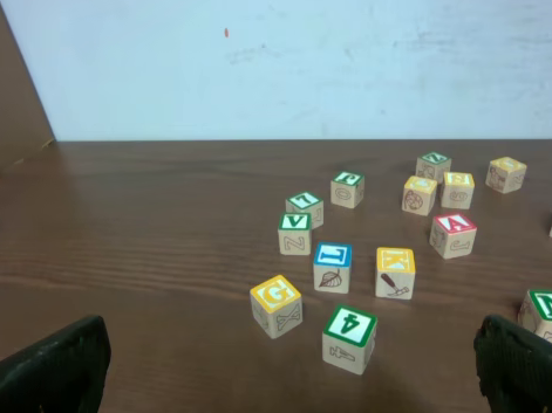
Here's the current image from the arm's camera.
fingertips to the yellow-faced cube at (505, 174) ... 42.8 cm
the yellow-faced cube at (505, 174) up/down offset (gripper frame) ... down by 9.1 cm
